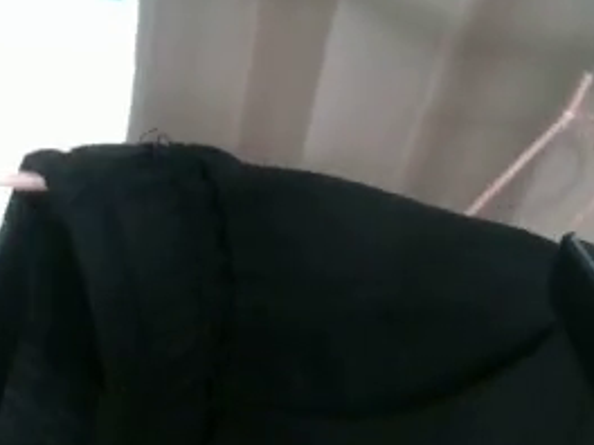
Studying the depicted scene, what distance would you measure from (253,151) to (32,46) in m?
0.412

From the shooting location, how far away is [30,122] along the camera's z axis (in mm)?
1054

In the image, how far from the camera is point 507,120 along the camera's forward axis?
2.162 feet

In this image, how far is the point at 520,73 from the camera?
25.06 inches

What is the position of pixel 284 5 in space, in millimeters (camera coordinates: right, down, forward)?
(-12, -190, 665)

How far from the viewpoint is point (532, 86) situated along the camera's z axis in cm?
63.7

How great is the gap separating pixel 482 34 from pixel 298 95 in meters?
0.167

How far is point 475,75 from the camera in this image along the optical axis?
0.653m

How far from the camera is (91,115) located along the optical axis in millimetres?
1013

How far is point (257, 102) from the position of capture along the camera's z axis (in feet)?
2.409

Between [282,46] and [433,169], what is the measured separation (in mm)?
185

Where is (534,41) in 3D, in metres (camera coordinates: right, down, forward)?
(0.190, -0.144, 0.621)

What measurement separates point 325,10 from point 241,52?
0.363 ft

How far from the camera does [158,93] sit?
0.725 meters

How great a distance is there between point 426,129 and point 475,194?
77 millimetres

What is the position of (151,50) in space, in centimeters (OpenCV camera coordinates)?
(-14.0, -16.4, 70.9)

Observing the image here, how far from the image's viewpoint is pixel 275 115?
720 millimetres
